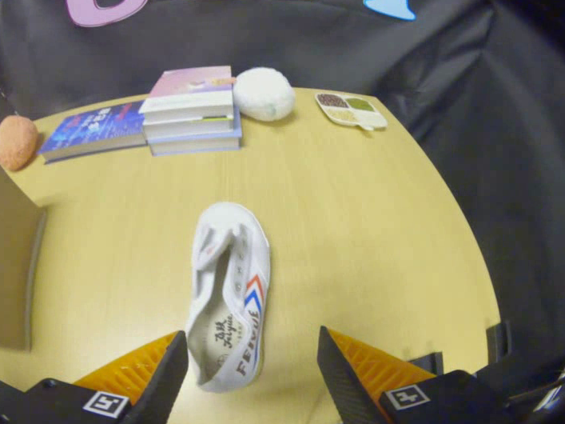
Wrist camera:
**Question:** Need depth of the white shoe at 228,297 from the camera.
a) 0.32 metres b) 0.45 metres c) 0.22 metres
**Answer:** c) 0.22 metres

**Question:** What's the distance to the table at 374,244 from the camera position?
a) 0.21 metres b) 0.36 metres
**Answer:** b) 0.36 metres

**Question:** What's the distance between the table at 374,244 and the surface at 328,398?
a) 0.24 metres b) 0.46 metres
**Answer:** a) 0.24 metres

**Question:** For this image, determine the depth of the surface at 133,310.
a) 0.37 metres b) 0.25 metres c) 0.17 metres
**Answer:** b) 0.25 metres

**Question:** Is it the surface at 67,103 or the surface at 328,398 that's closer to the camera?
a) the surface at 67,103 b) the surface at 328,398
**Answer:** b) the surface at 328,398

